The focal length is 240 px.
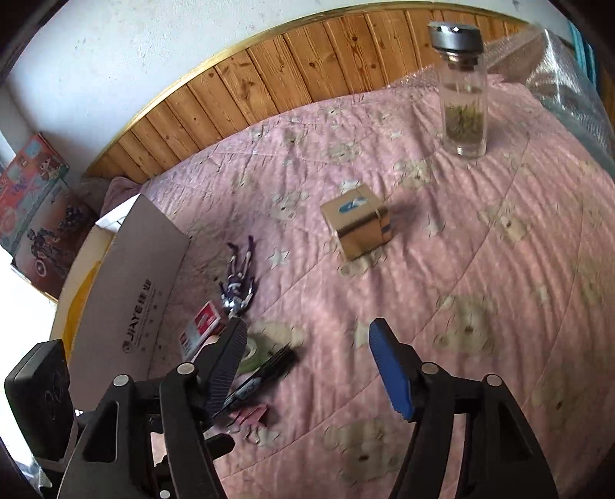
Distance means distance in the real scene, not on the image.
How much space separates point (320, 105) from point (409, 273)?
45.7 centimetres

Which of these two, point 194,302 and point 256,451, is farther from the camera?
point 194,302

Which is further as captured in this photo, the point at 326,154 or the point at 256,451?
the point at 326,154

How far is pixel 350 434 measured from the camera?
0.144 metres

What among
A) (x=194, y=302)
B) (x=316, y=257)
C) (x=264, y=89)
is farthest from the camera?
(x=264, y=89)

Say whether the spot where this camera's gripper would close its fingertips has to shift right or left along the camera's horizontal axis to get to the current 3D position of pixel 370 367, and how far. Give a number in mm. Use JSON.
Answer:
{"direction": "right", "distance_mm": 49}

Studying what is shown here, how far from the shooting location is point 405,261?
20.7 cm

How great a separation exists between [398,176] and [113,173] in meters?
0.980

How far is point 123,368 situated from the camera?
0.206 meters

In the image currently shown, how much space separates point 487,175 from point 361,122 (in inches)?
9.58

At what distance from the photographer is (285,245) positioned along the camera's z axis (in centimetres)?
27.0

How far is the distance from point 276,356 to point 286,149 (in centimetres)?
34.4

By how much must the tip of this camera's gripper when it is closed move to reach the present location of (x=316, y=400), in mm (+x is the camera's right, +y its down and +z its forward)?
(6, 79, 40)

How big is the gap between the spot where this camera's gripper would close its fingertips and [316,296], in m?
0.093

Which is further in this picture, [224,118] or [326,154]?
[224,118]

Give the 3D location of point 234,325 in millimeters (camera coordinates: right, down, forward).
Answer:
(-34, 30, 103)

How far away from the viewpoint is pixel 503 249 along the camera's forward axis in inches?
6.69

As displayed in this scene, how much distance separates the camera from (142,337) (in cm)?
24.7

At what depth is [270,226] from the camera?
0.298m

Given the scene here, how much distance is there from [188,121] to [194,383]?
0.687 m

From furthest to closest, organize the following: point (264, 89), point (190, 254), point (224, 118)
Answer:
1. point (224, 118)
2. point (264, 89)
3. point (190, 254)

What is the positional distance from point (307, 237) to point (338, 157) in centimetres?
14.9

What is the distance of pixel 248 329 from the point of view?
0.229 meters

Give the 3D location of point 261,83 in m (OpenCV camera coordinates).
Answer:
(-0.109, -0.419, 0.440)

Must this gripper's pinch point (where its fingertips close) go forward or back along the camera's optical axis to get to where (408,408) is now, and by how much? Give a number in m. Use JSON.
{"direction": "back", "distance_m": 0.070}

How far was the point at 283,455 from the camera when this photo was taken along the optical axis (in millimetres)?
148

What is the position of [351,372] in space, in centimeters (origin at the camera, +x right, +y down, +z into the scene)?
(3.5, 9.0, 17.3)
